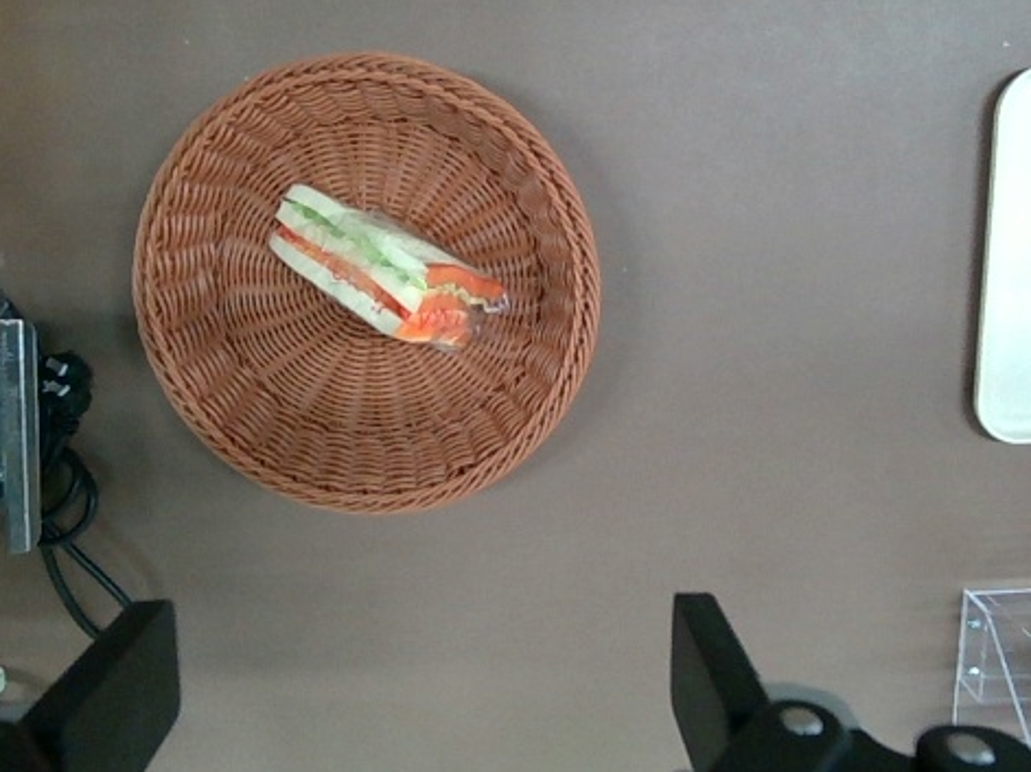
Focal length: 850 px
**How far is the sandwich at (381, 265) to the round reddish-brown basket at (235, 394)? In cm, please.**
17.6 centimeters

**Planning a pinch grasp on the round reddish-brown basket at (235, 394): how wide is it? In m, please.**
0.291 meters

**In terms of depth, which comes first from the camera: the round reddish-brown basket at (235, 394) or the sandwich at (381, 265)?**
the sandwich

